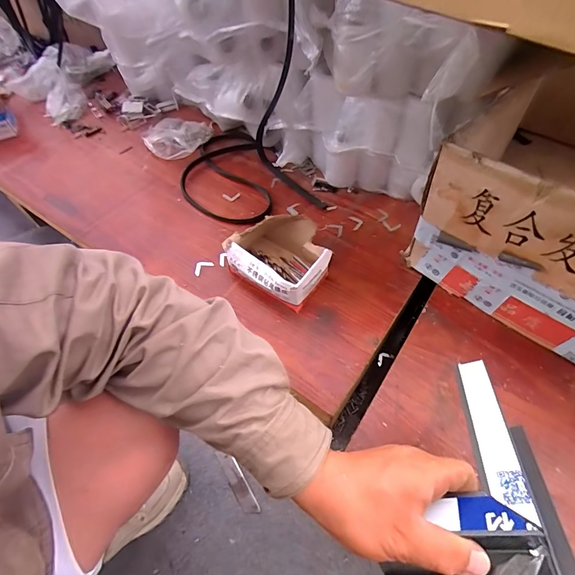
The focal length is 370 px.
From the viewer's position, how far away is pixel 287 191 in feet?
2.64

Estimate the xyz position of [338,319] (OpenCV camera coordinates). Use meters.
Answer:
(0.088, 0.054, 0.627)

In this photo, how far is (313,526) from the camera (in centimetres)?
60.3

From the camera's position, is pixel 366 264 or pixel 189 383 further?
pixel 366 264

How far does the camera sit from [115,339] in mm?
279

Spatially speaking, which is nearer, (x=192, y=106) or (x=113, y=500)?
(x=113, y=500)

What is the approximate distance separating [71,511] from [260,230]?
1.578 ft

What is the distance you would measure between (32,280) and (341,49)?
567 mm

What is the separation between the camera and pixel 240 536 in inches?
23.77

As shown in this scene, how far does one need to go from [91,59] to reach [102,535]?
3.600 feet

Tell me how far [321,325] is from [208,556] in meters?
0.41

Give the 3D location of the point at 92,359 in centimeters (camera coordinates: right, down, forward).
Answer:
(-14.3, 5.3, 27.7)

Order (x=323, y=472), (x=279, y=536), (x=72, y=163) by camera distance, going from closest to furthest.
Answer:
1. (x=323, y=472)
2. (x=279, y=536)
3. (x=72, y=163)

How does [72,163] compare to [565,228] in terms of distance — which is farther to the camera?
[72,163]

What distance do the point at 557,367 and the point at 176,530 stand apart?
0.66m

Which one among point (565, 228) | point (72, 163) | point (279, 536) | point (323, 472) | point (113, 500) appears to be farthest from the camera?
point (72, 163)

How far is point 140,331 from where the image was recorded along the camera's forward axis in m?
0.28

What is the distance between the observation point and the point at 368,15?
0.52 m

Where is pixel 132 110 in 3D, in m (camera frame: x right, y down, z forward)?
(-0.391, -0.449, 0.949)

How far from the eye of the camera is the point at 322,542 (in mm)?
589

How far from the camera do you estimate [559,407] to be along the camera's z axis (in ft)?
1.73

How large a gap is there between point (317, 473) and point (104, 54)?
1143 millimetres

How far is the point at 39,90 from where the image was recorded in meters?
0.98
